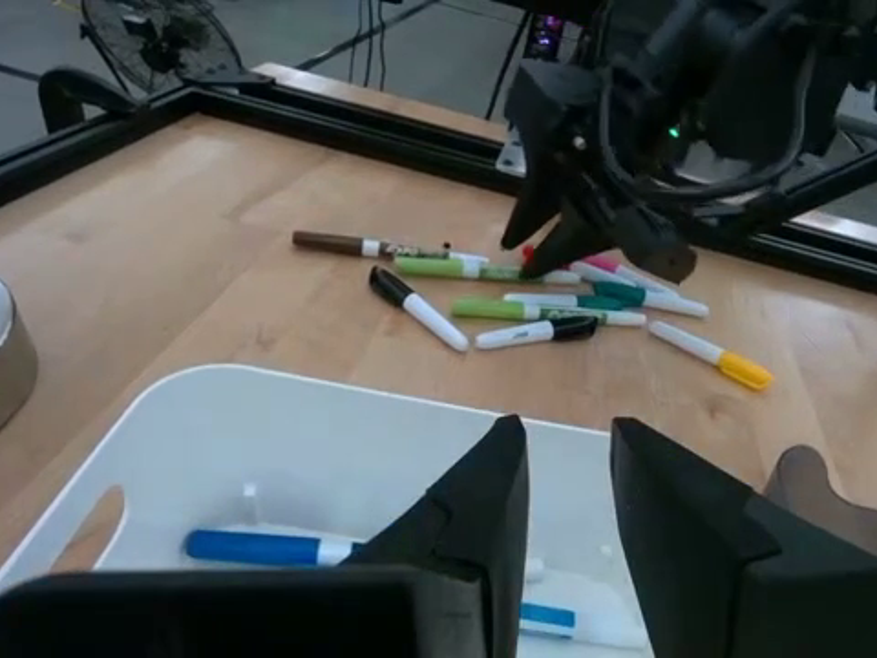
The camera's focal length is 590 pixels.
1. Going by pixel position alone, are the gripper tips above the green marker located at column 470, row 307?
no
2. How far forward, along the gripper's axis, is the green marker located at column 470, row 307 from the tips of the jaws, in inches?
10.5 in
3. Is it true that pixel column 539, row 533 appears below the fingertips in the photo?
yes
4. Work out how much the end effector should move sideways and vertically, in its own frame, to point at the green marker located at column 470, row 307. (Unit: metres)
left: 0.036 m / down: 0.058 m
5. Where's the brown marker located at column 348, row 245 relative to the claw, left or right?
left
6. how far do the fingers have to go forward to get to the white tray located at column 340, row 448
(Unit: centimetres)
9.1 cm
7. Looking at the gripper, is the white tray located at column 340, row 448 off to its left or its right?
left
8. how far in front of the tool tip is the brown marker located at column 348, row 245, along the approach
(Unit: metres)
0.304 m
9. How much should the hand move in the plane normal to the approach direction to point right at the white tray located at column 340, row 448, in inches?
left: 2.8 in / down: 2.2 in
